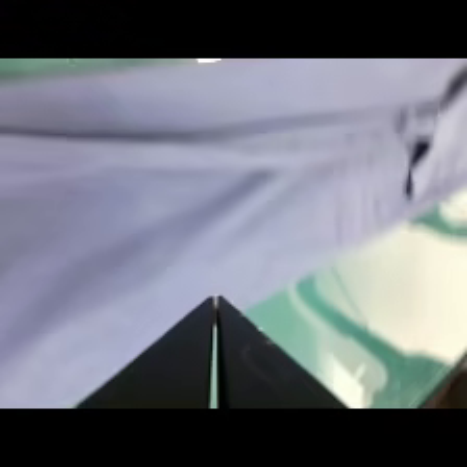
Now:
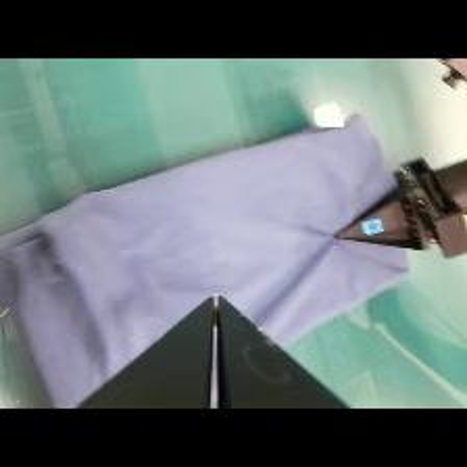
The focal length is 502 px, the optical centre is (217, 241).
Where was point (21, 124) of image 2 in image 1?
out of view
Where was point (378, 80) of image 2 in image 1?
out of view
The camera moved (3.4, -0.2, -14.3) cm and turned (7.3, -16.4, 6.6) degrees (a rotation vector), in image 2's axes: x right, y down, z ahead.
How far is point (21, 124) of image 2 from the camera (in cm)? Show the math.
In image 1: out of view, so can't triangulate
Depth by eye ~ 39.5 cm
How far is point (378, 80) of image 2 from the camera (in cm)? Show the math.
In image 1: out of view, so can't triangulate
Depth by eye ~ 55.9 cm
